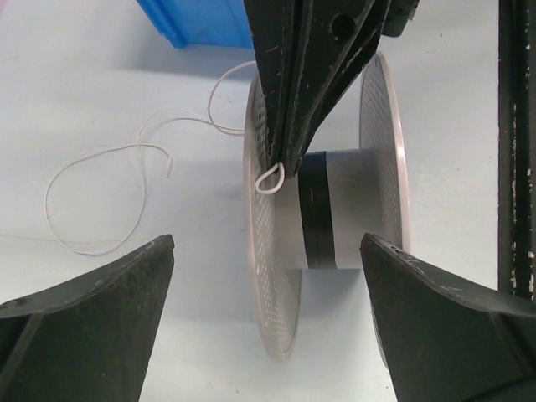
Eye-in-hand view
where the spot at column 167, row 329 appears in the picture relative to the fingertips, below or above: below
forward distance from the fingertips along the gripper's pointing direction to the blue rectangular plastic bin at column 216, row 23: 31 cm
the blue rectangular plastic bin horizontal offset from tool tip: 6 cm to the left
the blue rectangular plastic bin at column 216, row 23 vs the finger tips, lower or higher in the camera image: higher
